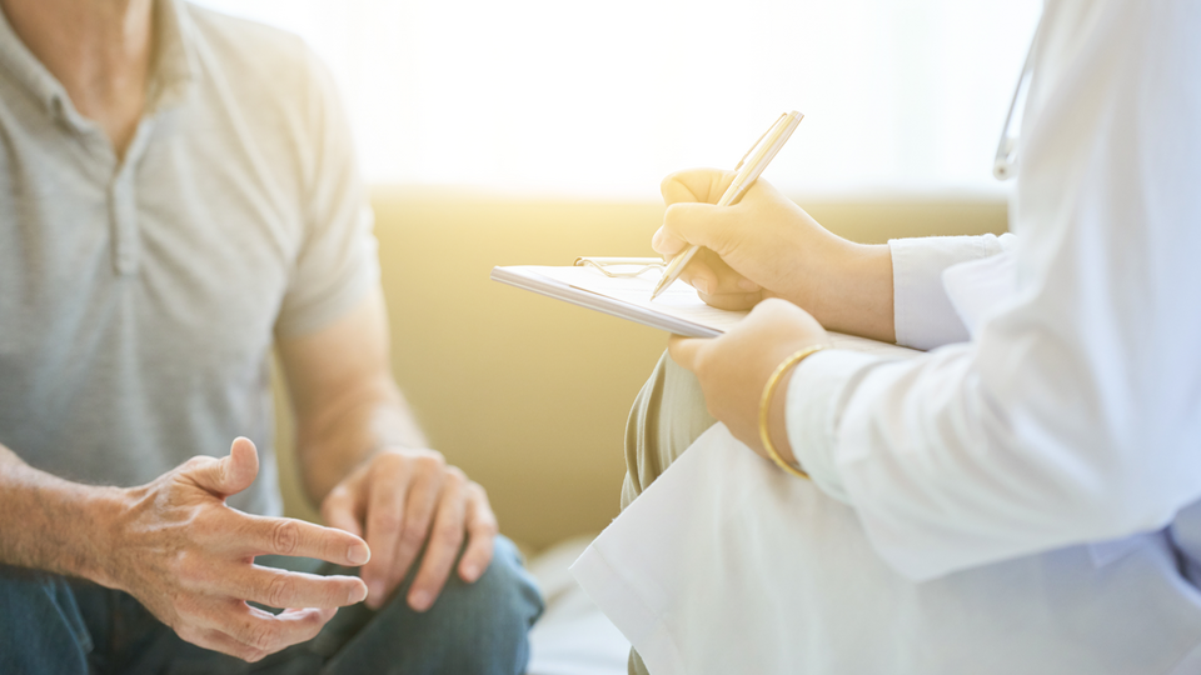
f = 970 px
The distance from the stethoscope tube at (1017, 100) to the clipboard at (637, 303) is 30 centimetres.
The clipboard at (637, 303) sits 55 centimetres from the camera.
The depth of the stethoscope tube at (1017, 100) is 63 centimetres.
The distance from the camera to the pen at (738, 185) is 62 centimetres.
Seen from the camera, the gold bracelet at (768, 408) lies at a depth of 49 centimetres.
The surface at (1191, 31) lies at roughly 39 centimetres from the camera.
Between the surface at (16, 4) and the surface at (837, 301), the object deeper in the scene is the surface at (16, 4).
